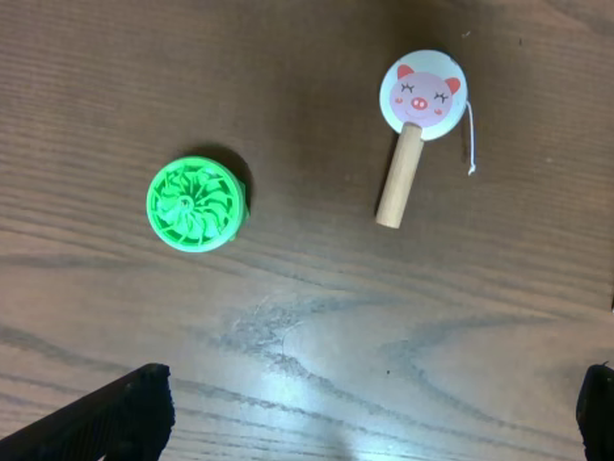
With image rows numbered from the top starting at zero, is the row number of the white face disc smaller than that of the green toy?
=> yes
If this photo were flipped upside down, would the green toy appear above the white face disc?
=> yes
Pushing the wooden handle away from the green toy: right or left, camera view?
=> right
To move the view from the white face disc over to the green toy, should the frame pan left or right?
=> left
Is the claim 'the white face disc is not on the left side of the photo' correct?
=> yes
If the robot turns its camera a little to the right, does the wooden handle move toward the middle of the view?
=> yes
